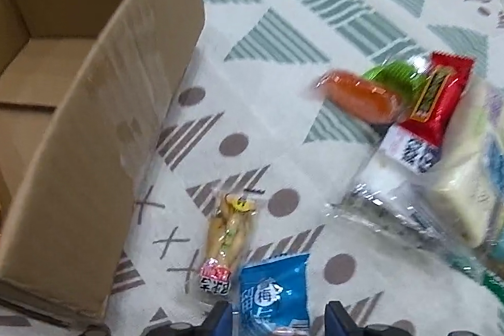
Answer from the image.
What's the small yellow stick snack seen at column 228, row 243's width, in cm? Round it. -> 2 cm wide.
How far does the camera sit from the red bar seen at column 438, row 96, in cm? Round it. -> Approximately 22 cm.
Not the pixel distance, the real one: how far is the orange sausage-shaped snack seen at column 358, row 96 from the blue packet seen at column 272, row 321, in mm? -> Just about 163 mm.
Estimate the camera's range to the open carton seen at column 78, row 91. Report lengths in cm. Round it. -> The open carton seen at column 78, row 91 sits about 11 cm away.
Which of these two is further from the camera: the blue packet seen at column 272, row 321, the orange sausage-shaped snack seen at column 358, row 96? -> The farther one is the orange sausage-shaped snack.
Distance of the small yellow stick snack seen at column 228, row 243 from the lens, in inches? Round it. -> The small yellow stick snack seen at column 228, row 243 sits about 7 in away.
